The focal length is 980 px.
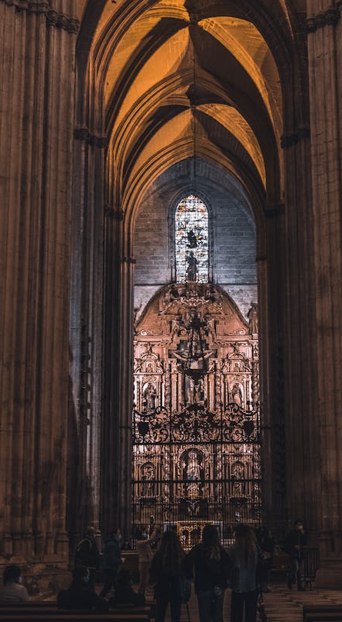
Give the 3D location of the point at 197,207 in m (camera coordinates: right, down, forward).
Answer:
(1.14, -4.54, 42.52)

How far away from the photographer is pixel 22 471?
14717mm

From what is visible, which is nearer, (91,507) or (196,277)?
(91,507)

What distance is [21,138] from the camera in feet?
51.4

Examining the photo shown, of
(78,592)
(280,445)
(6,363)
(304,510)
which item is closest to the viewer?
(78,592)

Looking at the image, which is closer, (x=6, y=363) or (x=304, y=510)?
(x=6, y=363)

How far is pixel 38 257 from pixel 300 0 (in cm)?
1265

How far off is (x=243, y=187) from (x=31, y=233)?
2317cm

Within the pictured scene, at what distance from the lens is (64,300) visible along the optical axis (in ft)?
52.2

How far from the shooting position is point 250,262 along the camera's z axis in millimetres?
41465

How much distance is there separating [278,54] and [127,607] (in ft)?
63.1

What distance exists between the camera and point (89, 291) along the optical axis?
969 inches

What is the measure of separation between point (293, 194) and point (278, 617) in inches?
526

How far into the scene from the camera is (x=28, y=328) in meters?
15.2

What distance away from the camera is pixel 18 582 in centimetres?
885

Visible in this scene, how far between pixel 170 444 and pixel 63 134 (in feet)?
57.5

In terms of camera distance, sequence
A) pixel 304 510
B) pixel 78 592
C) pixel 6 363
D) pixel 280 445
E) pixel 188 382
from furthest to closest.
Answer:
pixel 188 382 > pixel 280 445 > pixel 304 510 > pixel 6 363 > pixel 78 592

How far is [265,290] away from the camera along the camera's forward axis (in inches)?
1296

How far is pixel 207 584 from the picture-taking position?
853cm

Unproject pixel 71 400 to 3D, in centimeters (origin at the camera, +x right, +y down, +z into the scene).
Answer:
(-236, 210, 2317)

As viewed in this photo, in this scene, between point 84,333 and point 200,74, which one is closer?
point 84,333

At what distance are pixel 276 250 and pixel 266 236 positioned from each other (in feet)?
11.5

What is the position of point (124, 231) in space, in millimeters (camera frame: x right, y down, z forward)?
(-1690, -2902, 35713)
